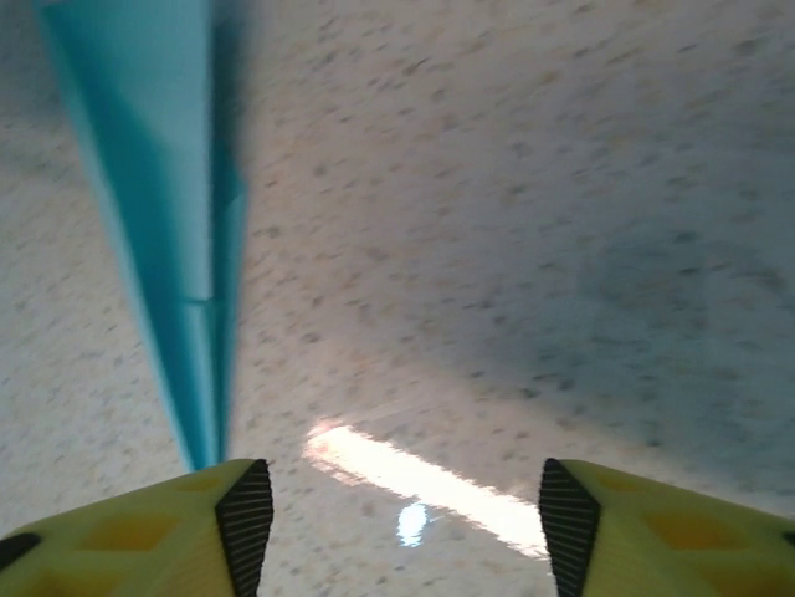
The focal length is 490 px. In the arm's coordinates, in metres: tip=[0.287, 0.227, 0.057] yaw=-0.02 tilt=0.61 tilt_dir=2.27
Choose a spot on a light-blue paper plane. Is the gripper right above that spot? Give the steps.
Light-blue paper plane: at (133, 59)
Going straight down, the gripper lands at: (478, 423)
Gap right in the image ≈ -0.110 m
Gap up in the image ≈ 0.117 m
Image right, in the arm's axes = (cos(yaw), sin(yaw)) = (cos(-0.02), sin(-0.02)) = (1.000, -0.020)
Image up, in the arm's axes = (-sin(yaw), cos(yaw)) = (0.020, 1.000)
Move = gap right × image right + gap up × image up = -0.110 × (1.000, -0.020) + 0.117 × (0.020, 1.000) = (-0.108, 0.119) m
Target = tip + move = (0.287, 0.227) + (-0.108, 0.119) = (0.179, 0.346) m
Length of the move = √((-0.108)² + 0.119²) = 0.161 m
Lined up (within 0.02 m)? 0.161 ≥ 0.02, so no
